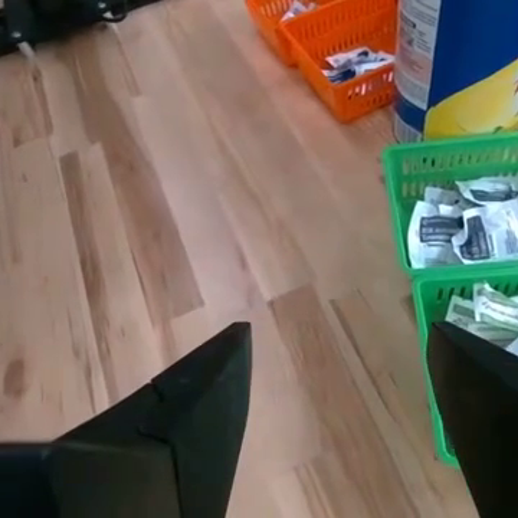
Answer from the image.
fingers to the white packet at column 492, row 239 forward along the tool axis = 204 mm.
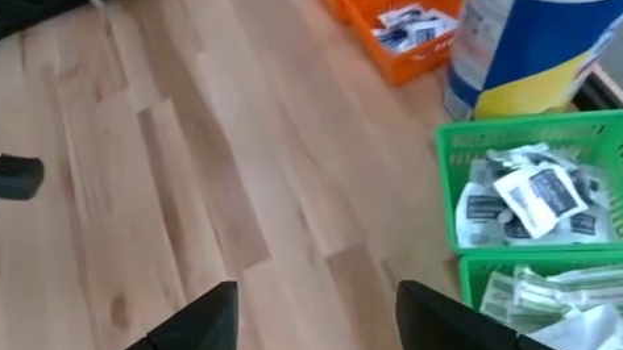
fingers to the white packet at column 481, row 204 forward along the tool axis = 221 mm.
